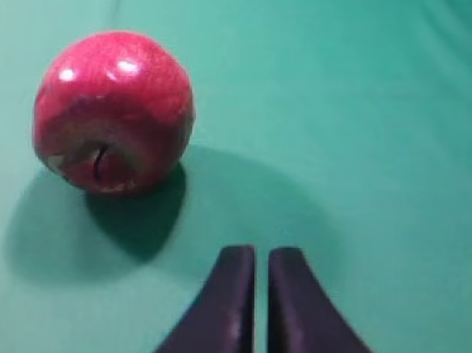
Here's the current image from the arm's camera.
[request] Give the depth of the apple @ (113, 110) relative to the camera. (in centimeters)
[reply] 27.4 cm.
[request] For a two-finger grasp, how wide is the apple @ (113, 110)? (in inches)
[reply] 2.9 in.
